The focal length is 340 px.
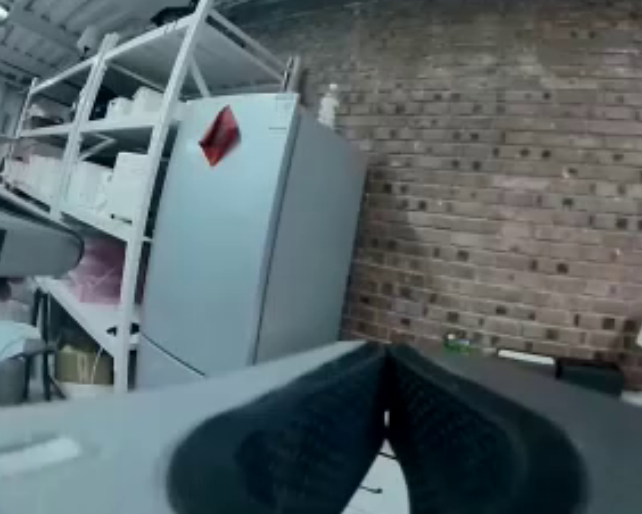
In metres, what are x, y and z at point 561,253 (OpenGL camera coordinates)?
(0.840, -0.022, -1.054)

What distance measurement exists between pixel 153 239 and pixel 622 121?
177.9 centimetres

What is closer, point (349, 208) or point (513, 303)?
point (513, 303)

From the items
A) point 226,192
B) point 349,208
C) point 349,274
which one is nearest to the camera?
point 226,192

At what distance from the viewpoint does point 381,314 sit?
4.661 ft

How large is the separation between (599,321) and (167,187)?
5.212 ft

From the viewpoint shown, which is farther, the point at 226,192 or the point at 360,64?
the point at 360,64

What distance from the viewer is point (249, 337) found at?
3.184 feet

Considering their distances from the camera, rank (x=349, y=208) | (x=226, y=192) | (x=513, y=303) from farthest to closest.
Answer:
(x=349, y=208)
(x=513, y=303)
(x=226, y=192)

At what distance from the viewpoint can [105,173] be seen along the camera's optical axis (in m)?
1.485

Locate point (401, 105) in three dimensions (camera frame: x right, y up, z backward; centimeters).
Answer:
(34.8, 66.3, -139.0)

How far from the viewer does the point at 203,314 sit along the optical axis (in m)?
1.061

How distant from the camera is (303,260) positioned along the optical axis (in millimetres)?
1134

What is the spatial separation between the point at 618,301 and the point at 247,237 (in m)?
1.236

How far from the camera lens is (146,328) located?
3.990 ft

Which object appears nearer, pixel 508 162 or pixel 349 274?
pixel 508 162

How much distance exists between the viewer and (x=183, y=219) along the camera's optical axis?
113.1 centimetres

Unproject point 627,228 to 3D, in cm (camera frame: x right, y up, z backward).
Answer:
(105.5, 4.6, -92.6)

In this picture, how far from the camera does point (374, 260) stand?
1443mm

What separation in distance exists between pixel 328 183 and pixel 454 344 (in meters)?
0.693

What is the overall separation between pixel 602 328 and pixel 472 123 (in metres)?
0.924

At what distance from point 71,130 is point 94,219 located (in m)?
0.798

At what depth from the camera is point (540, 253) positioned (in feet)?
3.589
